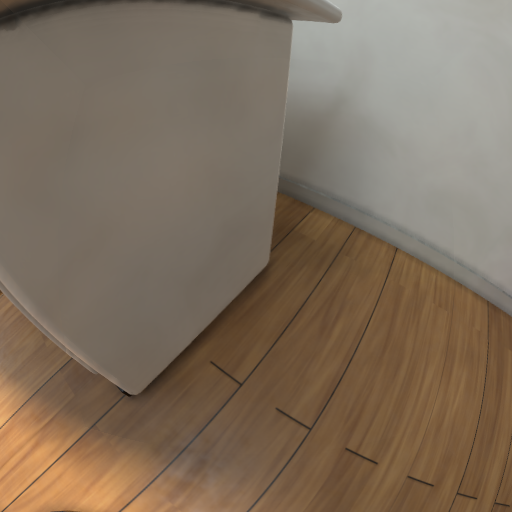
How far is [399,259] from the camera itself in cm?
105.8

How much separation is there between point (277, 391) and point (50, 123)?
2.533ft

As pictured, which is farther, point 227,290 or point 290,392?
point 227,290

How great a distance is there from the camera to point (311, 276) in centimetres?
96.8

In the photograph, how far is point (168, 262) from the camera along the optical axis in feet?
1.589

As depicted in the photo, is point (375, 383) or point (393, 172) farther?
point (393, 172)

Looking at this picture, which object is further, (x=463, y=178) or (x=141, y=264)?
(x=463, y=178)

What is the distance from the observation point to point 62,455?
42.1 cm

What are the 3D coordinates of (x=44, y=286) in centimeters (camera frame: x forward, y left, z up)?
(26.4, 29.5, -4.3)

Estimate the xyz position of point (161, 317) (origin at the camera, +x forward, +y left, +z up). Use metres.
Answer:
(0.544, 0.218, -0.142)

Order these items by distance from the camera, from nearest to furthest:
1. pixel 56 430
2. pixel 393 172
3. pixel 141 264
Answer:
pixel 141 264, pixel 56 430, pixel 393 172

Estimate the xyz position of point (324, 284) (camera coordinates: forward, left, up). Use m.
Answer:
(0.942, -0.263, -0.110)

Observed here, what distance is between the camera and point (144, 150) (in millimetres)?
319

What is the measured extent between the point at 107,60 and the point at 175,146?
0.181 metres

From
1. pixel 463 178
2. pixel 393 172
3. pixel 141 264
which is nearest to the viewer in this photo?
pixel 141 264

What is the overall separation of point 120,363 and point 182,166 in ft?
1.448

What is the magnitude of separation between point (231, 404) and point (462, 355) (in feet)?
2.909

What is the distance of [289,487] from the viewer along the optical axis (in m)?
0.457

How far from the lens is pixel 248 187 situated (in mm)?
603

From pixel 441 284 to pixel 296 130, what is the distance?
3.325ft

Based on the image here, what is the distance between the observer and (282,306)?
0.867 metres

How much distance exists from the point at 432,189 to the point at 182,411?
1.226m

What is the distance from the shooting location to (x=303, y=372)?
0.700 meters
